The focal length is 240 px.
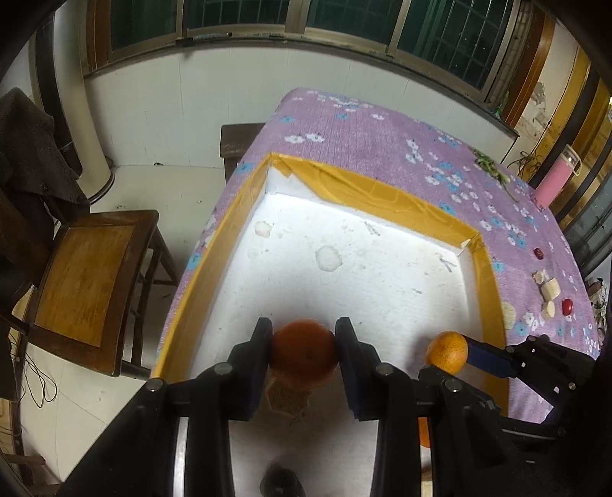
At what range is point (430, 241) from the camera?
21.9cm

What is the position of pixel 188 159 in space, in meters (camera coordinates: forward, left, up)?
(1.304, 0.742, 0.678)

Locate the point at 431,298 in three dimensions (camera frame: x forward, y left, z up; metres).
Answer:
(0.184, -0.114, -0.031)

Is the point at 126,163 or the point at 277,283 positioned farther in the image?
the point at 126,163

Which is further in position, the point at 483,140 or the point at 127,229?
the point at 483,140

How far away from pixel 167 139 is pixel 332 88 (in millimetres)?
1034

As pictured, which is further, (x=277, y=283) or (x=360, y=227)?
(x=360, y=227)

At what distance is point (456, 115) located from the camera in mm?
863

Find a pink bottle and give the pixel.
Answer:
(554, 181)

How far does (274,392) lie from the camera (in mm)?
124

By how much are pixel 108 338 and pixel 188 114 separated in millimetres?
1234

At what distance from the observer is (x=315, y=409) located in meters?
0.122

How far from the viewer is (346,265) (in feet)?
0.601

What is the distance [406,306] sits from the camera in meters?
0.174

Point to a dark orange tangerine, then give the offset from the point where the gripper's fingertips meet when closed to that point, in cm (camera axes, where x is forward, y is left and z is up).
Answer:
(304, 356), offset (-3.4, -0.1, -0.6)

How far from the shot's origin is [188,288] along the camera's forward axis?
0.107m

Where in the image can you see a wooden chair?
[87, 282]

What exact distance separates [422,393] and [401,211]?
0.174m

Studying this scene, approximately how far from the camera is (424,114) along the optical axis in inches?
36.17
